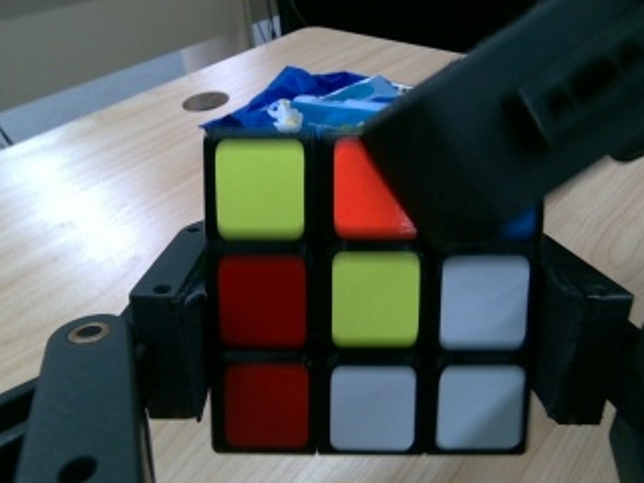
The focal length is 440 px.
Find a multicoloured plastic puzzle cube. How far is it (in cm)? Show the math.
Location: (369, 341)
Edge pixels: (208, 291), (534, 291)
Apparent span = 534 - 208 = 326 px
Real span ~ 5.8 cm
Depth = focal length * real span / apparent span = 440 * 5.8 / 326 = 7.8 cm
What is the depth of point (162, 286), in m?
0.075
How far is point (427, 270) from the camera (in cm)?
7.5
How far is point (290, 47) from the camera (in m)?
0.562
